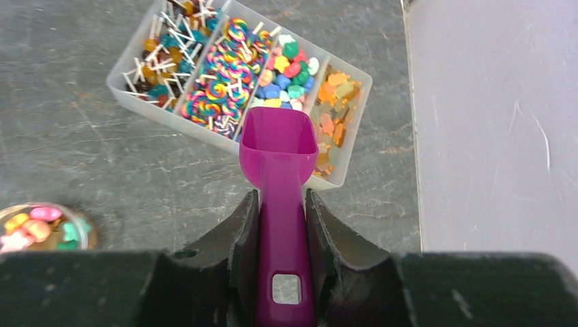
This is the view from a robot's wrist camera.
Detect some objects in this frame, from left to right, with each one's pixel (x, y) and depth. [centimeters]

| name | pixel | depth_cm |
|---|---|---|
| clear bowl | [70, 221] | 29.3 |
| white plastic bin | [115, 80] | 31.5 |
| colorful candy | [178, 35] | 35.4 |
| rainbow swirl lollipop | [187, 110] | 34.8 |
| rainbow swirl lollipop | [207, 109] | 35.6 |
| rainbow swirl lollipop | [216, 91] | 36.0 |
| colorful candy | [218, 99] | 36.1 |
| rainbow swirl lollipop | [229, 108] | 36.5 |
| rainbow swirl lollipop | [235, 71] | 36.7 |
| rainbow swirl lollipop | [236, 30] | 37.9 |
| rainbow swirl lollipop | [247, 75] | 37.4 |
| rainbow swirl lollipop | [263, 41] | 39.4 |
| colorful candy | [288, 76] | 39.6 |
| clear divided candy tray | [335, 102] | 42.7 |
| orange gummy candy | [335, 79] | 41.5 |
| colorful candy | [337, 97] | 42.3 |

